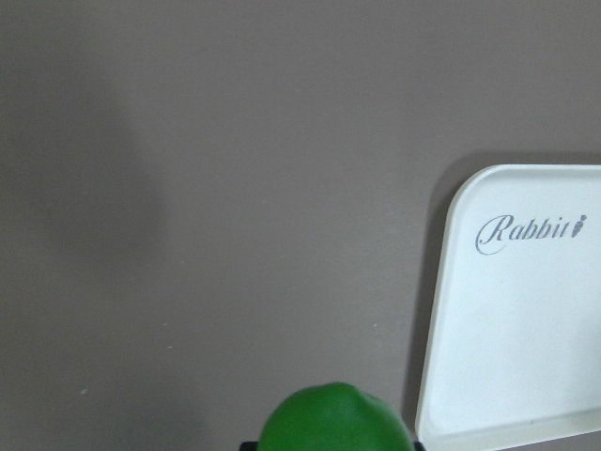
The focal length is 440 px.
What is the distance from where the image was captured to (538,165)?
281mm

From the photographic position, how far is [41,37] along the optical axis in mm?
202

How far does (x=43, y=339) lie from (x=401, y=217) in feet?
0.726

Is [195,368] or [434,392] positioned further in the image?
[434,392]

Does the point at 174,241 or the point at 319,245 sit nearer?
the point at 174,241

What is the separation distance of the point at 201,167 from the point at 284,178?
0.047 m

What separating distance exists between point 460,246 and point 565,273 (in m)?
0.097

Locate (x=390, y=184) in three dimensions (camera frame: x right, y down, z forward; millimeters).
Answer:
(55, -27, 268)

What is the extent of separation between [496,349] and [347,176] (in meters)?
0.183

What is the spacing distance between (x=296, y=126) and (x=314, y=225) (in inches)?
2.37

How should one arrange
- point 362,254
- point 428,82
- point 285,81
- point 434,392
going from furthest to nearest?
1. point 434,392
2. point 362,254
3. point 428,82
4. point 285,81

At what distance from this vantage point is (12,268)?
9.00 inches

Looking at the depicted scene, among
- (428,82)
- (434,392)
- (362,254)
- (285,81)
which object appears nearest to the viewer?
(285,81)

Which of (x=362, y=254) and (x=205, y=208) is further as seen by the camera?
(x=362, y=254)

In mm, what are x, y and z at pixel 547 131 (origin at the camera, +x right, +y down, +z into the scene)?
(161, -63, 285)

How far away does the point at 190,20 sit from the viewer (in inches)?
8.47

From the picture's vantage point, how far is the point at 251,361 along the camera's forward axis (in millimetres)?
281

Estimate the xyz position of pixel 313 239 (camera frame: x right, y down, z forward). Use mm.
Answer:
(7, 7, 267)

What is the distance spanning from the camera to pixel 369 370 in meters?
0.305

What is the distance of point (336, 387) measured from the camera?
14.9 centimetres

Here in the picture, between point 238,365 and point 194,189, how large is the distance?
0.118 metres

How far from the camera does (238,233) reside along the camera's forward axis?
0.834 ft

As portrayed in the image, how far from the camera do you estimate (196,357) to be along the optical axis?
27.1 centimetres
